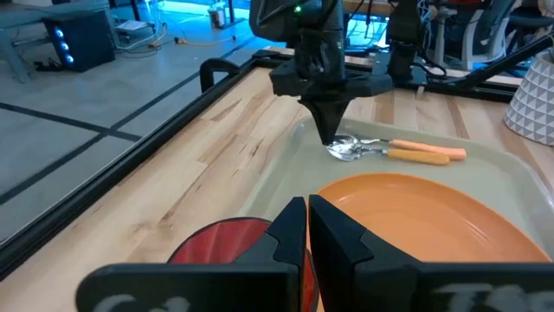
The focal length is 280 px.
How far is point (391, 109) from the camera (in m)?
0.582
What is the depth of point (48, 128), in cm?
206.8
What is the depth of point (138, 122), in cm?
216.4
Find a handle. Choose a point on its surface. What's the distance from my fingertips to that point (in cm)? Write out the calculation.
Where the fingertips would meet: at (305, 207), depth ≈ 11.0 cm
Handle: at (434, 159), depth ≈ 43.3 cm
Forward = object depth − fingertip depth = 43.3 − 11.0 = 32.3 cm
Right of the fingertips ≈ 23.0 cm
Down from the fingertips ≈ -1.9 cm
Distance = √(forward² + right² + down²) = √(32.3² + 23.0² + (-1.9)²) = 39.7 cm
